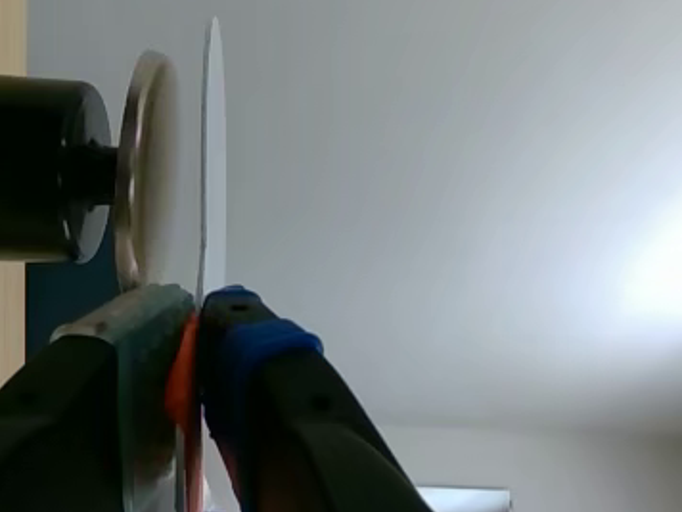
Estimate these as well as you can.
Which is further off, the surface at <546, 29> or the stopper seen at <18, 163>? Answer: the surface at <546, 29>
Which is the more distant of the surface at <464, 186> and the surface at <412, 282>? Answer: the surface at <412, 282>
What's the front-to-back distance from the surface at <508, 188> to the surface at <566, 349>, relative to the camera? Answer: 0.59 meters
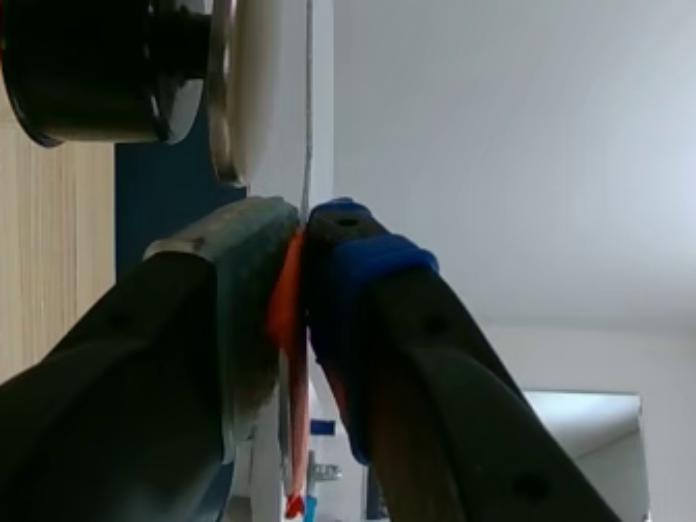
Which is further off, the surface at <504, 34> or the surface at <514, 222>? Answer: the surface at <514, 222>
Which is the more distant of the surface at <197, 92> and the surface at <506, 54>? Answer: the surface at <506, 54>
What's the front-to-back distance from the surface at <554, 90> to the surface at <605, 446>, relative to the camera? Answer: 1.10 meters
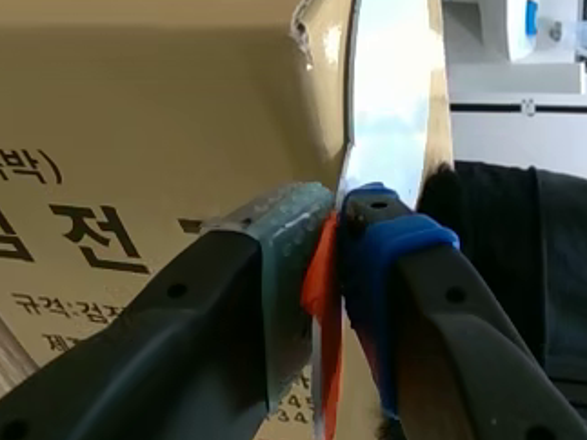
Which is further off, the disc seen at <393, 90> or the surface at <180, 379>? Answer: the disc seen at <393, 90>
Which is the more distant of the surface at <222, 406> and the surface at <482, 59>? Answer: the surface at <482, 59>
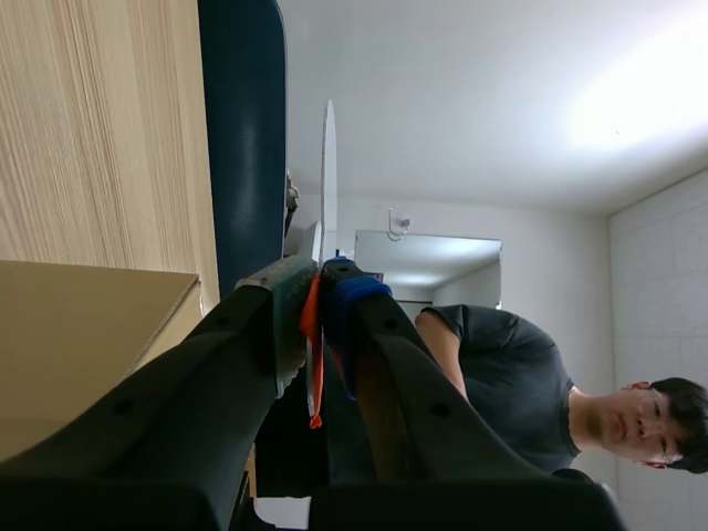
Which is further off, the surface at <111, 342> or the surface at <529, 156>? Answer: the surface at <529, 156>
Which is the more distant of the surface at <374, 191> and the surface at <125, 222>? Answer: the surface at <374, 191>
